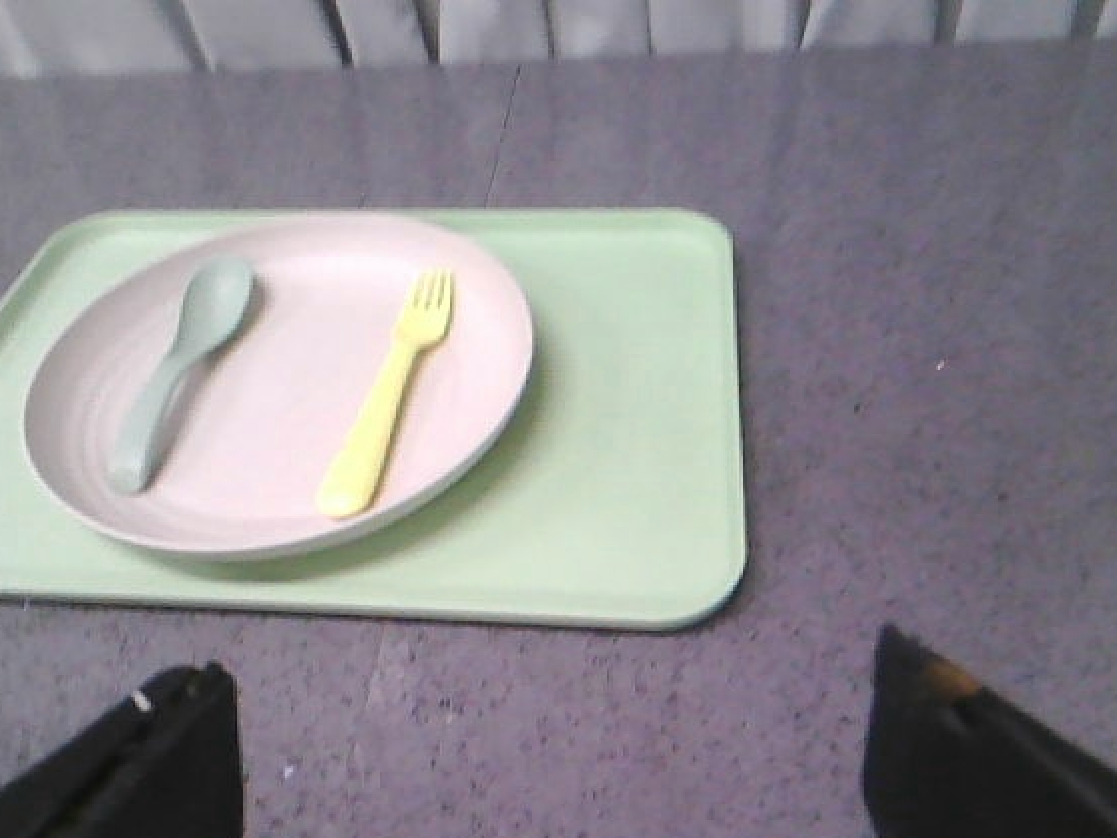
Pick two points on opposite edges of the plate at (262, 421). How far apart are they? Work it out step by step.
Physical span ≈ 21.8 cm
Edges: (26, 453), (531, 326)
Span in pixels = √((531 - 26)² + (453 - 326)²) = 521 px
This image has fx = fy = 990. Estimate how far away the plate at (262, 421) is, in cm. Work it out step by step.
Depth = focal length · physical span / span in pixels = 990 · 21.8 / 521 = 41.4 cm
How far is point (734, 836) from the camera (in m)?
0.310
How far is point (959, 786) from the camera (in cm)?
9.3
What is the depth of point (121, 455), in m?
0.429
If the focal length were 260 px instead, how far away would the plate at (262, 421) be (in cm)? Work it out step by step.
Depth = focal length · physical span / span in pixels = 260 · 21.8 / 521 = 10.9 cm
